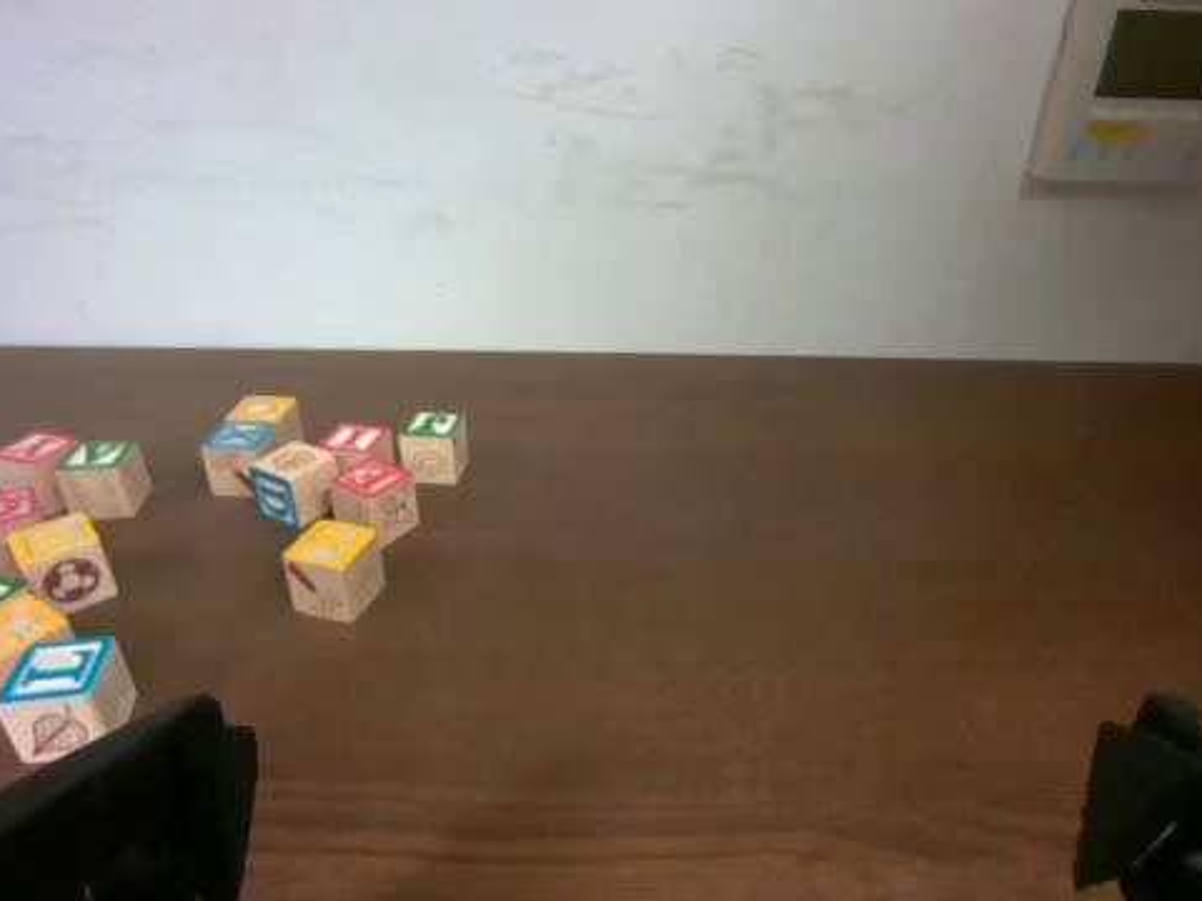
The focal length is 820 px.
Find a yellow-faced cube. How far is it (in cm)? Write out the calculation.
Location: (331, 559)
Opposite edges: (322, 521), (347, 621)
Span in the image = √((347 - 322)² + (621 - 521)²) = 103 px
Actual span ≈ 4.6 cm
Distance from the camera = focal length · actual span / span in the image = 820 · 4.6 / 103 = 36.6 cm
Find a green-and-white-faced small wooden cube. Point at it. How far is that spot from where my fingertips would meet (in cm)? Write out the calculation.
Where the fingertips would meet: at (627, 747), depth ≈ 9.5 cm
Green-and-white-faced small wooden cube: at (431, 439), depth ≈ 44.7 cm
Forward = object depth - fingertip depth = 44.7 - 9.5 = 35.2 cm
Right of the fingertips ≈ -10.8 cm
Down from the fingertips ≈ -4.0 cm
Total distance = √(forward² + right² + down²) = √(35.2² + (-10.8)² + (-4.0)²) = 37.0 cm
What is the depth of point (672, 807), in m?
0.28
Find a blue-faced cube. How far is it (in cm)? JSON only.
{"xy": [66, 699], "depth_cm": 27.7}
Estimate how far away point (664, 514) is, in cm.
44.5
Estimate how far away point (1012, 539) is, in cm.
43.6
